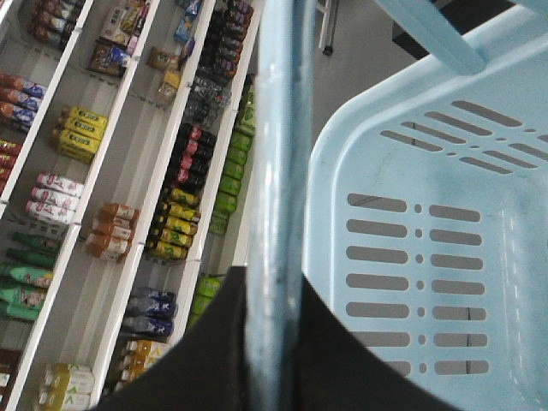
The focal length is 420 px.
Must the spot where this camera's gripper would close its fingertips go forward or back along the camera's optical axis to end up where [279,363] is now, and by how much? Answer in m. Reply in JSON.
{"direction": "back", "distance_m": 0.041}

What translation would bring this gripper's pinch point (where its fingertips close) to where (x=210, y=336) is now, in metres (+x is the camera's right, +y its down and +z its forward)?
(-0.011, -0.002, -0.040)

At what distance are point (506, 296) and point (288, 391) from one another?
27.7 centimetres

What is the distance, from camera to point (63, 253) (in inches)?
71.15

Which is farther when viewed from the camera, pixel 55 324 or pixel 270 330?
pixel 55 324

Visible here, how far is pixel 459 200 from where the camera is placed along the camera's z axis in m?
0.29

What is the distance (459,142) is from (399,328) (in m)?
0.12

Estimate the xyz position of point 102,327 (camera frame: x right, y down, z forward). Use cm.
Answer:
(-78.9, 68.0, 207.3)

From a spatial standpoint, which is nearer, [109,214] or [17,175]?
[17,175]

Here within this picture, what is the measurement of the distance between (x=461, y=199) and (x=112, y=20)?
99.16 inches

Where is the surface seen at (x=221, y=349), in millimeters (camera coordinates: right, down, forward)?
(-8, 29, 75)

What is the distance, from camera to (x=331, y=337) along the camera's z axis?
79mm

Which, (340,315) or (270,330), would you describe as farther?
(340,315)

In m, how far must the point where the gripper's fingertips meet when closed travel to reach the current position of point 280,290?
0.04

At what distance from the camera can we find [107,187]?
2251 millimetres

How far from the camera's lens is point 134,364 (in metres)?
1.85

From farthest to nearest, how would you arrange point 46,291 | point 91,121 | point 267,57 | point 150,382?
point 91,121, point 46,291, point 267,57, point 150,382

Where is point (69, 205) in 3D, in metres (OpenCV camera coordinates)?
(-0.870, 0.083, 1.902)

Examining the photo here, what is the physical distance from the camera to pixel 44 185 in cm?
187.8

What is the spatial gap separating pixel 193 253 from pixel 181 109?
2.515ft

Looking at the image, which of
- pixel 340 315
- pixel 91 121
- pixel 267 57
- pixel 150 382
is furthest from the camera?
pixel 91 121

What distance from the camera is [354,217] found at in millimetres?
270

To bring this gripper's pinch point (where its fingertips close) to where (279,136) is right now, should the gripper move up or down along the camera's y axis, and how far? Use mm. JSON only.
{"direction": "up", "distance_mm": 41}

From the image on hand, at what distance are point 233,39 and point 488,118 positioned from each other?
2.52 metres

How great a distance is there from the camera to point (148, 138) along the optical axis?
2.45 meters

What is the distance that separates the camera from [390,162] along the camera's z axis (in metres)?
0.26

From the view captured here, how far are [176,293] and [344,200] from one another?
2006 millimetres
